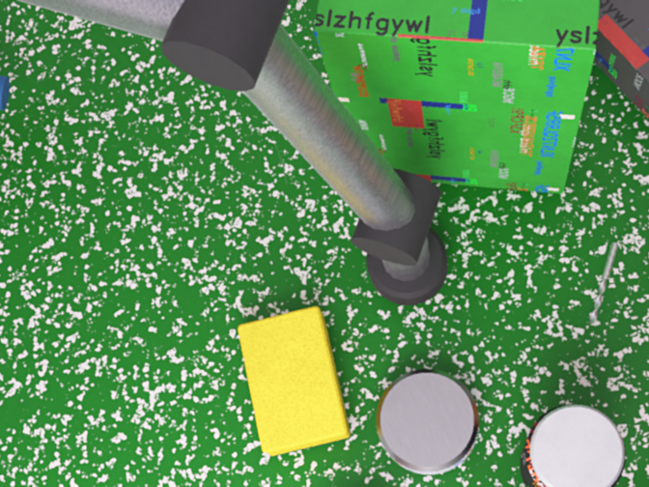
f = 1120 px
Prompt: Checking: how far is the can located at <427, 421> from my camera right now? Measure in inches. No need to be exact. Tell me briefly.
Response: It's 36 inches away.

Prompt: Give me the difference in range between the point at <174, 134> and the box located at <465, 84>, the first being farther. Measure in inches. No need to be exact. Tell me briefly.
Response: By about 10 inches.

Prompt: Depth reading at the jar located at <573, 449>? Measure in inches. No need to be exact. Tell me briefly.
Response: 31 inches or so.

